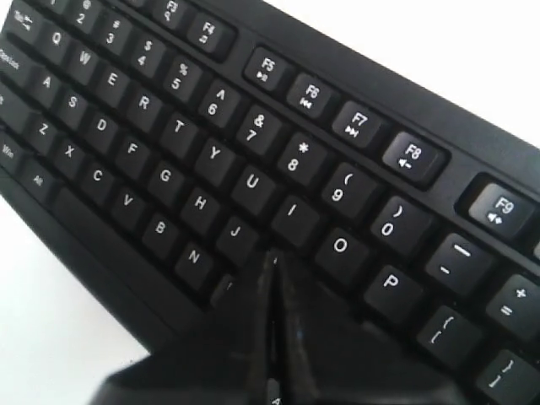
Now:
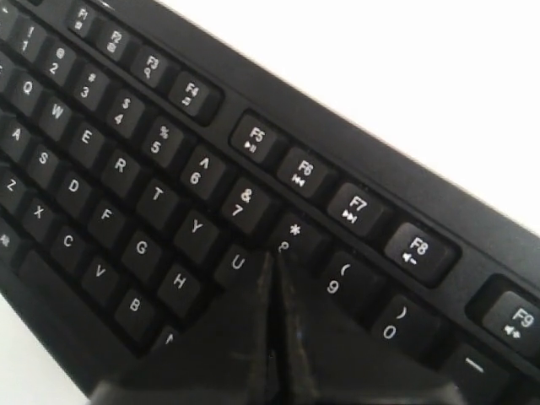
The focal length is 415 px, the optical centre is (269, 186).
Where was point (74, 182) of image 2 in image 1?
[102, 122]
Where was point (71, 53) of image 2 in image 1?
[97, 4]
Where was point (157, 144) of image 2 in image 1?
[177, 81]
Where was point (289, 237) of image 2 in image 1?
[298, 155]
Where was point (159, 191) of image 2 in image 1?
[179, 124]
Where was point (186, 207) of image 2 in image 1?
[205, 136]
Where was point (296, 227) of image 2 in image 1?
[304, 145]
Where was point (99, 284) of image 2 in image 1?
[127, 212]
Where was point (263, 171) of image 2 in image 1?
[273, 99]
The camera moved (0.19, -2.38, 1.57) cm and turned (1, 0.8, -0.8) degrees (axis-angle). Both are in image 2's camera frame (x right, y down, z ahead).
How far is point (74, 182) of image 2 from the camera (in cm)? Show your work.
Match in image 1: (102, 122)
Lens distortion: small
Without the rotation = (102, 122) rotated by (-1, -0.8, 0.8) degrees = (97, 127)
Shift in y = 127 - 182 = -55 px
Pixels from centre = 127 - 186 = -59 px
Depth = (focal length * move down - pixels from centre * move ahead) / shift = (415 * (-2.38) - (-59) * 1.57) / (-55) = (-987.7 - (-92.63)) / (-55) = -895.07 / (-55) = 16.3 cm
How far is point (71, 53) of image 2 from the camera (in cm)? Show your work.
Match in image 1: (97, 4)
Lens distortion: small
Without the rotation = (97, 4) rotated by (-1, -0.8, 0.8) degrees = (94, 9)
Shift in y = 9 - 53 = -44 px
Pixels from centre = 9 - 186 = -177 px
Depth = (focal length * move down - pixels from centre * move ahead) / shift = (415 * (-2.38) - (-177) * 1.57) / (-44) = (-987.7 - (-277.89)) / (-44) = -709.81 / (-44) = 16.1 cm
